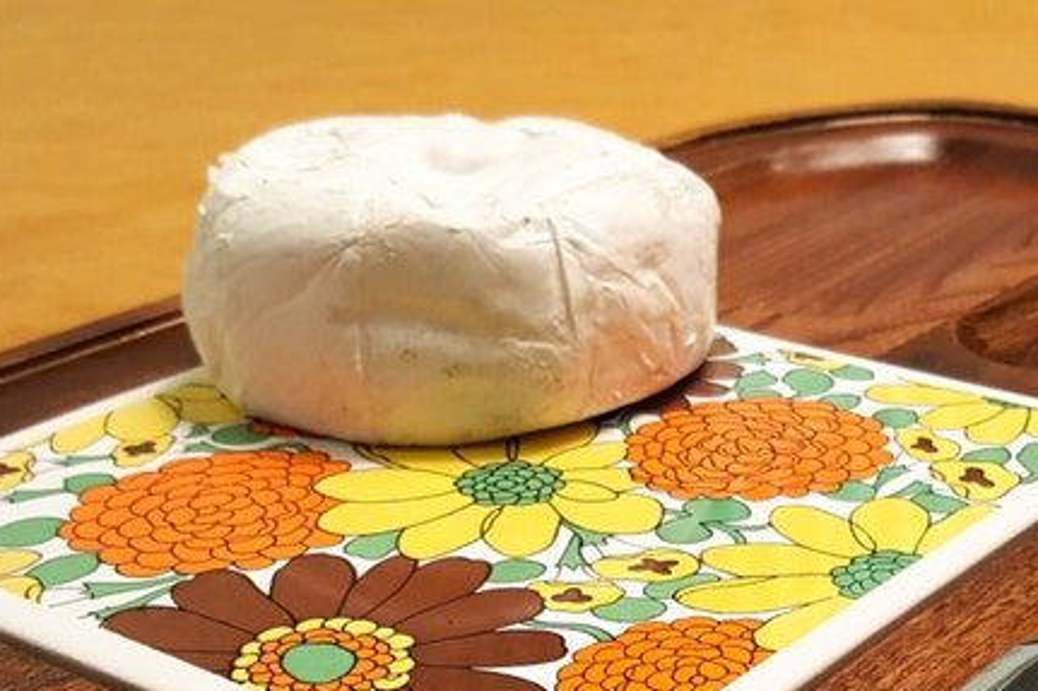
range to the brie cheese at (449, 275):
19.3 inches
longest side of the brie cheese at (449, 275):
3.8 inches
